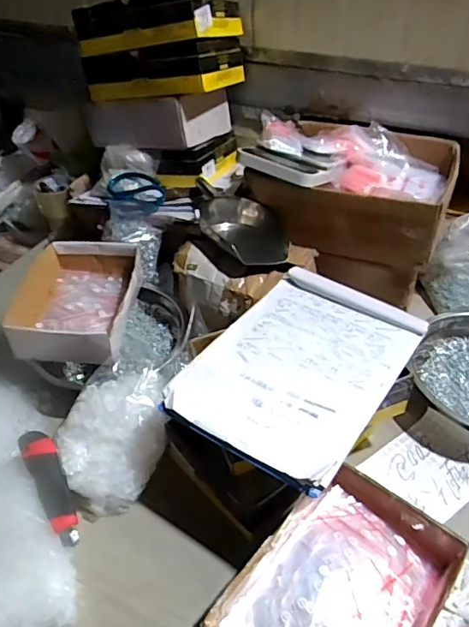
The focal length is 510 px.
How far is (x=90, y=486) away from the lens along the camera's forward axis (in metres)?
0.636

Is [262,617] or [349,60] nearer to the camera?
[262,617]

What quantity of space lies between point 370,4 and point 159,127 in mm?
417

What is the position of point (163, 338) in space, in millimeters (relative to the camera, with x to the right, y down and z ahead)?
(-115, 43, 838)

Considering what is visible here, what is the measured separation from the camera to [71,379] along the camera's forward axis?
794mm

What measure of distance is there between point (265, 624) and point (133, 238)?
643 mm

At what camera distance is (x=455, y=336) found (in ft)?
2.675

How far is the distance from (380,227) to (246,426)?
16.64 inches

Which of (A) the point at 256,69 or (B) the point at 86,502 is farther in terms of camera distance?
(A) the point at 256,69

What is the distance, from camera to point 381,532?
576 millimetres

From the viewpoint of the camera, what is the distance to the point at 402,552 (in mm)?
558

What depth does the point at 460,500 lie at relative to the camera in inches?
25.36

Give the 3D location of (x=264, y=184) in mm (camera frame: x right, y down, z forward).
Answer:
(51, -212, 850)

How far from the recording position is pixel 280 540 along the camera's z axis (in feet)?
1.813

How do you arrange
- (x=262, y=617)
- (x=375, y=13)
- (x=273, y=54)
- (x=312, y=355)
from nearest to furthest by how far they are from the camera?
1. (x=262, y=617)
2. (x=312, y=355)
3. (x=375, y=13)
4. (x=273, y=54)

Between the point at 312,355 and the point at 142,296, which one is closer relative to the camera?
the point at 312,355

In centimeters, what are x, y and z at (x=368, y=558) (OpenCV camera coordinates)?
(14.8, 27.0, 54.1)

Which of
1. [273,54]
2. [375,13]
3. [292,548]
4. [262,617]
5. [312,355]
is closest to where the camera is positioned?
[262,617]

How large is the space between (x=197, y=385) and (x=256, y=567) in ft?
0.688

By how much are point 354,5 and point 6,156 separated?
2.890ft

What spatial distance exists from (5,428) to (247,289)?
1.301 feet

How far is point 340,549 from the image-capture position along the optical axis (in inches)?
21.52

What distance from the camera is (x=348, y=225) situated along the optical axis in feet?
2.721
